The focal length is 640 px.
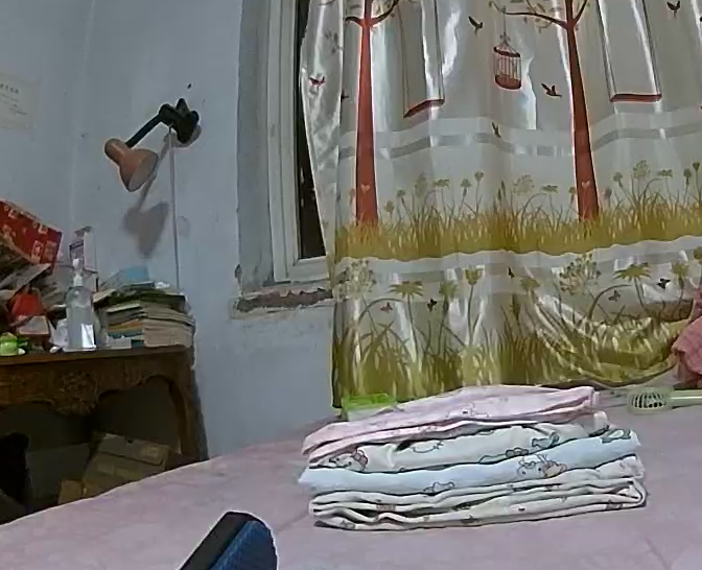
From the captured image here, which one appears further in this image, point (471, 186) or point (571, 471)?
point (471, 186)

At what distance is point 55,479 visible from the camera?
141.5cm

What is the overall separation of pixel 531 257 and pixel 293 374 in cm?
66.8

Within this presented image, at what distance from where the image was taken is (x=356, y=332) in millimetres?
1388

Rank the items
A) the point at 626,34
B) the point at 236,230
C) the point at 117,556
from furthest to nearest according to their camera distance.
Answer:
the point at 236,230
the point at 626,34
the point at 117,556

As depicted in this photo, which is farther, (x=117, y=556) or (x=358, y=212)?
(x=358, y=212)

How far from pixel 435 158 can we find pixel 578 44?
47.6 centimetres

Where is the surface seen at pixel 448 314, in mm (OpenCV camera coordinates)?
(204, 62, 1331)

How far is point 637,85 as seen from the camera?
1.284 m

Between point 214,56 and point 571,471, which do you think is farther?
point 214,56

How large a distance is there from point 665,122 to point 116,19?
1.801 metres

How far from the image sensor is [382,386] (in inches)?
52.87

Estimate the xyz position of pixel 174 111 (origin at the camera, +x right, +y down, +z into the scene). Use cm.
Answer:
(-52.7, -49.1, 176.0)

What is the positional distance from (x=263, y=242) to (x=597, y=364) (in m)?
0.980

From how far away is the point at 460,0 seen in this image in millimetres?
1406

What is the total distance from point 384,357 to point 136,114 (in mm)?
1178

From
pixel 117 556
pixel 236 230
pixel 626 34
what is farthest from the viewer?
pixel 236 230

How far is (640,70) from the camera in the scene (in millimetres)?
1281

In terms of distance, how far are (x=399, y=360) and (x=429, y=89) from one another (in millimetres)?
598

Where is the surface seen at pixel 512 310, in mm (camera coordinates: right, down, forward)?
(342, 54, 1332)

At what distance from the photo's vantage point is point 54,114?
6.316 feet

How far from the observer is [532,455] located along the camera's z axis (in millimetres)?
571

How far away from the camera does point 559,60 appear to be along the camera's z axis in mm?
1421
